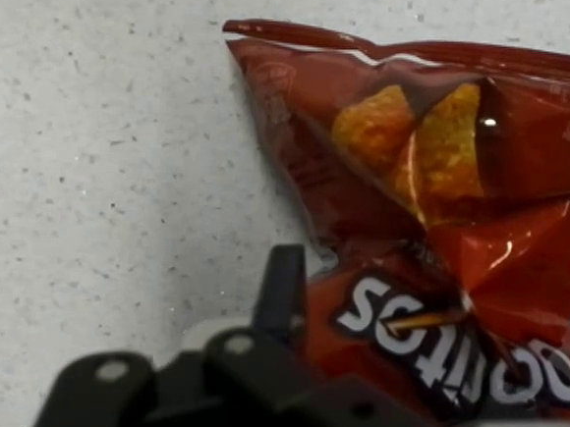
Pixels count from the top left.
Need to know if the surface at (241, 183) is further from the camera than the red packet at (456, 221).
yes

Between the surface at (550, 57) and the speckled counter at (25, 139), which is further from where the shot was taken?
the speckled counter at (25, 139)

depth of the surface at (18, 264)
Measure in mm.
289 millimeters

